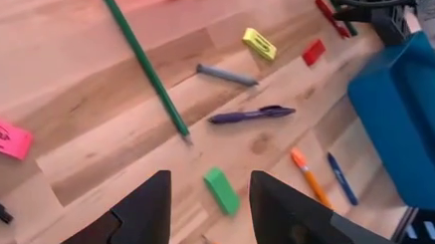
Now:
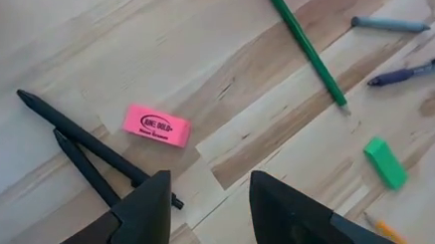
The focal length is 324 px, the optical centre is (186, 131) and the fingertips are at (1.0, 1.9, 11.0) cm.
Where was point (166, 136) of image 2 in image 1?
[2, 145]
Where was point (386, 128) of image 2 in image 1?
[224, 161]
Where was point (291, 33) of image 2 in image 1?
[142, 68]
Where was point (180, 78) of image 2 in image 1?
[26, 91]
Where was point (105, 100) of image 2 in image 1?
out of view
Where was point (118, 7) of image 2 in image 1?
out of view
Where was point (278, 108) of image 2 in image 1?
[125, 132]
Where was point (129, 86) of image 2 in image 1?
out of view
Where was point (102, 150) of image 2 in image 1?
out of view
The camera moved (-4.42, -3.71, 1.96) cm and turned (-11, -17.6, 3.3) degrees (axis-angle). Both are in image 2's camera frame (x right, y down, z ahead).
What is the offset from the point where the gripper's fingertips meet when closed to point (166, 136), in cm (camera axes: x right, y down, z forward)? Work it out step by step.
Match in image 1: (2, 145)
Lens distortion: small
Corrected for the turn = (2, 145) rotated by (11, 17.6, -3.3) degrees = (116, 91)
Disparity in x = 116 - 166 = -50 px
Pixels from centre = 116 - 186 = -70 px
Depth = (focal length * move right - pixels from centre * move ahead) / disparity = (324 * (-4.42) - (-70) * 1.96) / (-50) = (-1432.08 - (-137.2)) / (-50) = -1294.88 / (-50) = 25.9 cm
Right of the camera = (x - centre x) * depth / focal length = (166 - 186) * 25.9 / 324 = -1.6 cm
Down from the camera = (y - centre y) * depth / focal length = (136 - 131) * 25.9 / 324 = 0.4 cm
From the fingertips = (right, down, depth) - fingertips = (-1.6, 0.4, 25.9) - (1.0, 1.9, 11.0) = (-2.6, -1.5, 14.9) cm
Is that point where the fingertips would close? no
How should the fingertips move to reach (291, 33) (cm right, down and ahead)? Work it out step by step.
Match in image 1: (142, 68)
Lens distortion: small
Corrected for the turn = (142, 68) rotated by (11, 17.6, -3.3) degrees = (237, -1)
Disparity in x = 237 - 291 = -54 px
Pixels from centre = 237 - 186 = 51 px
Depth = (focal length * move right - pixels from centre * move ahead) / disparity = (324 * (-4.42) - 51 * 1.96) / (-54) = (-1432.08 - 99.96) / (-54) = -1532.04 / (-54) = 28.4 cm
Right of the camera = (x - centre x) * depth / focal length = (291 - 186) * 28.4 / 324 = 9.2 cm
Down from the camera = (y - centre y) * depth / focal length = (33 - 131) * 28.4 / 324 = -8.6 cm
From the fingertips = (right, down, depth) - fingertips = (9.2, -8.6, 28.4) - (1.0, 1.9, 11.0) = (8.2, -10.5, 17.4) cm
Is that point where the fingertips would close? no
